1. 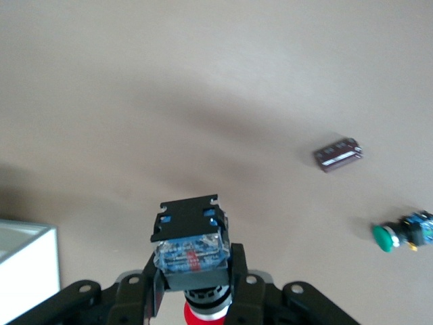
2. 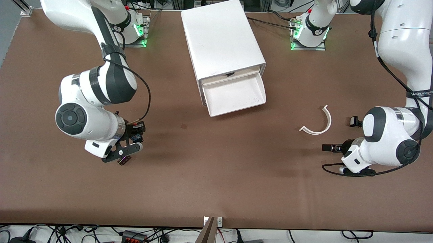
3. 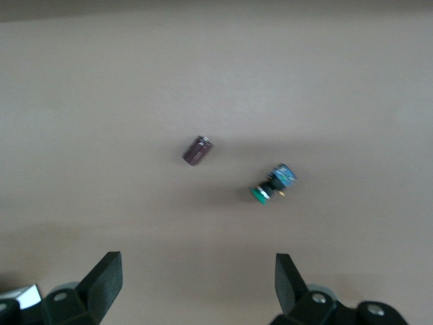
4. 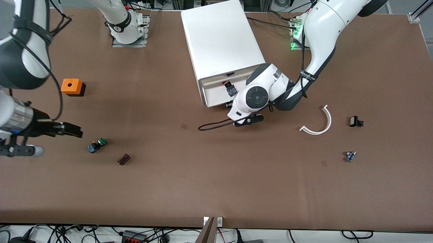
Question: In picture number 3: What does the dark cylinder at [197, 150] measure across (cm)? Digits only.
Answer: 3.2

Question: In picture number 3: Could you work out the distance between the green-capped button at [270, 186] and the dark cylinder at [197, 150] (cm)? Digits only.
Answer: 14.8

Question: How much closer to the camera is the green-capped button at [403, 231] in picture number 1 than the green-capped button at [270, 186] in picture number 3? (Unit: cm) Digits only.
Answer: 11.3

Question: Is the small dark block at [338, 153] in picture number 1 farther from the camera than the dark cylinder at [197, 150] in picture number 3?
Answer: No

